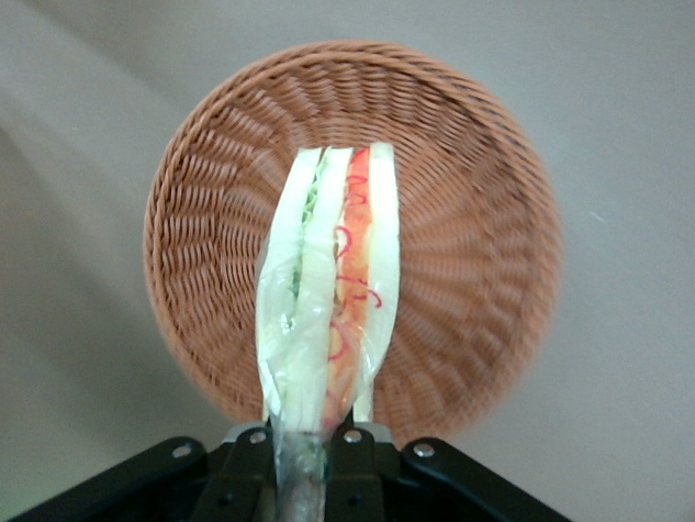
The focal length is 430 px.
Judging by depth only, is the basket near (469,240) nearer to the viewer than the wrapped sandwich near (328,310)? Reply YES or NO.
NO
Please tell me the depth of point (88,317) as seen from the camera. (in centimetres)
Maybe 39.0 cm.
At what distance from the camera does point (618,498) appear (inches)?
Roughly 13.7 in from the viewpoint.
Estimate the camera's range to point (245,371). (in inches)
About 13.5 in.
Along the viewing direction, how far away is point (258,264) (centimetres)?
It's about 34.5 cm away.
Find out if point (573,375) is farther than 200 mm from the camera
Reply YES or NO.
YES
